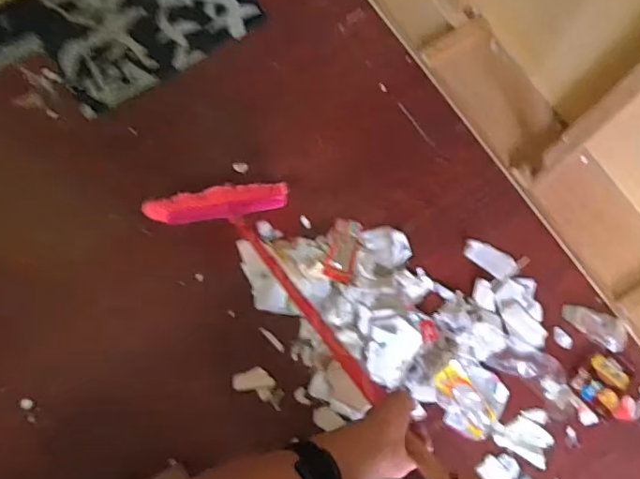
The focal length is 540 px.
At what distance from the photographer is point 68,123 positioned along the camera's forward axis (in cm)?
151.5

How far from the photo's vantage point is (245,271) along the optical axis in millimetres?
1383

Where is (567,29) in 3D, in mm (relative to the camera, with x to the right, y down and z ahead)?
(574, -486, 1229)

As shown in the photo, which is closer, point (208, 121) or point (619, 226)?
point (619, 226)

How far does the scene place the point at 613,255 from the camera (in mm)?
1324

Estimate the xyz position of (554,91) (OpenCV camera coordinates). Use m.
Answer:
(0.616, -0.389, 1.392)

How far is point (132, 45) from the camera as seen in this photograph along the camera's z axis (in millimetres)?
1572

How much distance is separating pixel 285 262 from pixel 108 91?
2.345 ft

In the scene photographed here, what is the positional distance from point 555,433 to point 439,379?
31.8cm

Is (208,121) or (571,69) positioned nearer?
(571,69)

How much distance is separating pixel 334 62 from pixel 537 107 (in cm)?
57.6

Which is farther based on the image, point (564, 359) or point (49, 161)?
point (49, 161)

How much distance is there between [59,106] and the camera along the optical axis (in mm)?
1517

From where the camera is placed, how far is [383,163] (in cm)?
144.5

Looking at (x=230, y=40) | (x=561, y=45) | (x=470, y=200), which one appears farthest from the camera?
(x=230, y=40)

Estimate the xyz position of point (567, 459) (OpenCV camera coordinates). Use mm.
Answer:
(599, 533, 1263)

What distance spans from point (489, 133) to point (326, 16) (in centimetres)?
59.1

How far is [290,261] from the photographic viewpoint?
1.37 m

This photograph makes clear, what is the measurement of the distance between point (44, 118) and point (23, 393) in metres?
0.74

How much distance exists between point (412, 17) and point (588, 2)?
479 mm

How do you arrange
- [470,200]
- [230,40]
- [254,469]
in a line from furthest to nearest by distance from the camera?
1. [230,40]
2. [470,200]
3. [254,469]

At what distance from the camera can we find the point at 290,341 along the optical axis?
1356 mm

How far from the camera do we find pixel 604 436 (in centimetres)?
127.2
